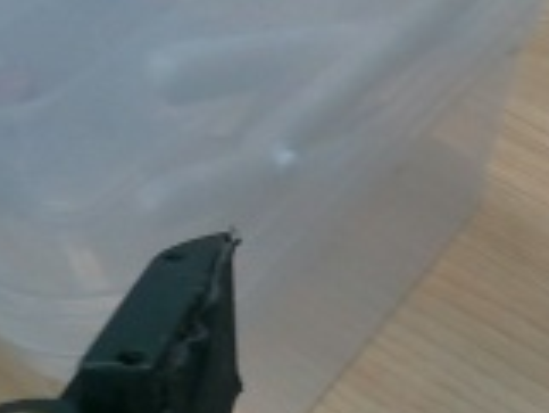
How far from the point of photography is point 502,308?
25.3cm

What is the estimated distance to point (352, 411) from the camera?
0.234 metres

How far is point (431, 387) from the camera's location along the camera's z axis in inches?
9.31

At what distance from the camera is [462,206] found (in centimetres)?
27.8

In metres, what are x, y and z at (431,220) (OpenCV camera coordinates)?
(0.059, 0.005, 0.273)

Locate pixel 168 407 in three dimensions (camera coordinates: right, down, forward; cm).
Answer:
(-1.0, 2.0, 7.3)

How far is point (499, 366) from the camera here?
0.239 metres

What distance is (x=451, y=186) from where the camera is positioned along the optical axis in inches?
10.91

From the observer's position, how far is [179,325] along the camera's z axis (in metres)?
0.080

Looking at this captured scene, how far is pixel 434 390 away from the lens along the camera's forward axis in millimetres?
236

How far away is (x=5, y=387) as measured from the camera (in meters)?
0.251
